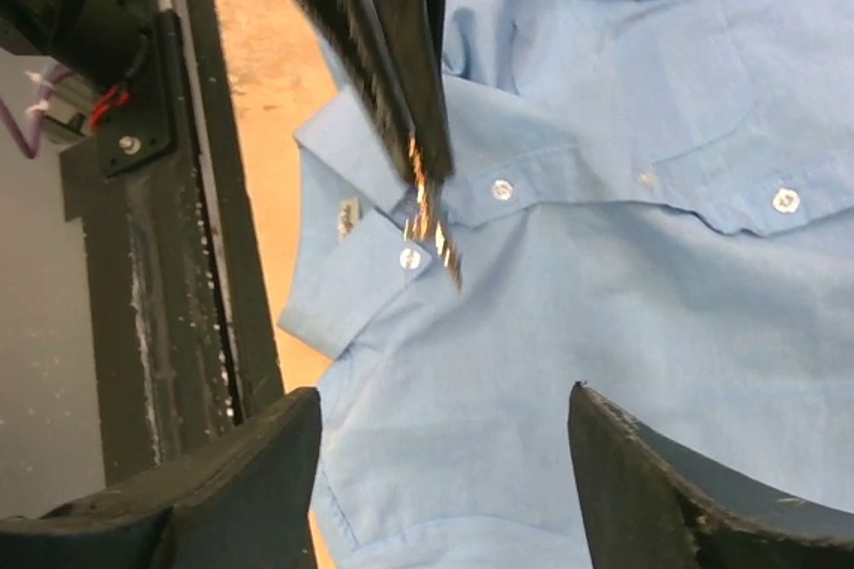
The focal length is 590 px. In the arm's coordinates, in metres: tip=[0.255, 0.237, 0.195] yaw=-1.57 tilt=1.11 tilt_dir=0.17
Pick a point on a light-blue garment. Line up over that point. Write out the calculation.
Light-blue garment: pixel (680, 195)
Going straight down, the gripper lands at: (553, 424)
Gap right in the picture ≈ 0.071 m
Gap up in the picture ≈ 0.108 m
Picture right, in the arm's axes = (cos(yaw), sin(yaw)) = (cos(-1.57), sin(-1.57)) = (0.001, -1.000)
Picture up, in the arm's axes = (-sin(yaw), cos(yaw)) = (1.000, 0.001)
Move = gap right × picture right + gap up × picture up = 0.071 × (0.001, -1.000) + 0.108 × (1.000, 0.001) = (0.108, -0.071) m
Goal = tip + move = (0.255, 0.237) + (0.108, -0.071) = (0.363, 0.166) m
Distance to move = √(0.108² + (-0.071)²) = 0.129 m
Lined up to begin with (within 0.02 m)? 0.129 ≥ 0.02, so no
